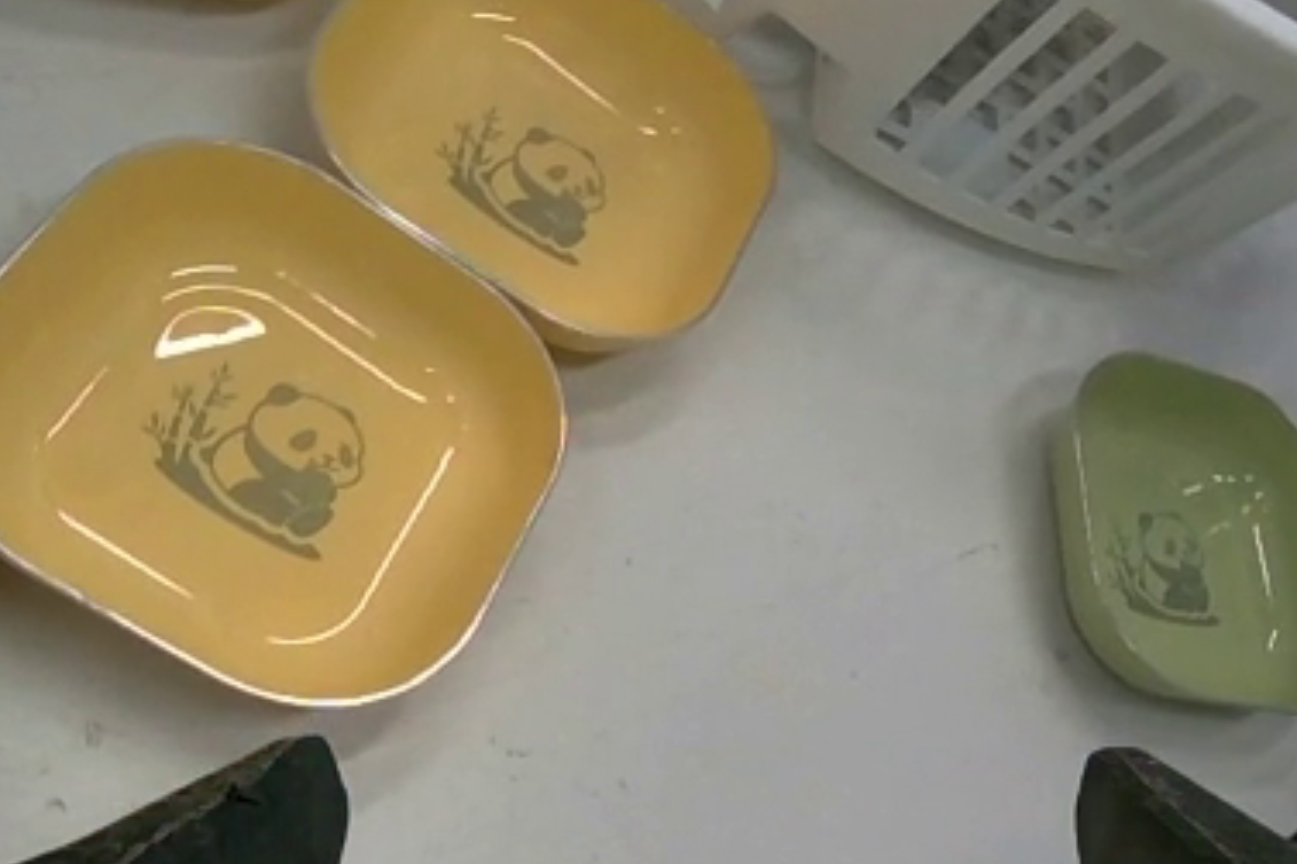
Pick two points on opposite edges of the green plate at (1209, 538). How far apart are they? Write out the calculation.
True span ~ 14.0 cm
Edge pixels: (1178, 362), (1227, 707)
Span in pixels = sqrt((1227 - 1178)**2 + (707 - 362)**2) = 348 px
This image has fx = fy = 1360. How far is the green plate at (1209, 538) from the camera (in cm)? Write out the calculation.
Depth = focal length * true span / span in pixels = 1360 * 14.0 / 348 = 54.7 cm
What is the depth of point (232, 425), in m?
0.378
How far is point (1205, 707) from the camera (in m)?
0.538
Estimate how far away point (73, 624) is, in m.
0.343
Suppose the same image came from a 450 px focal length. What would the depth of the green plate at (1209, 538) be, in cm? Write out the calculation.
Depth = focal length * true span / span in pixels = 450 * 14.0 / 348 = 18.1 cm
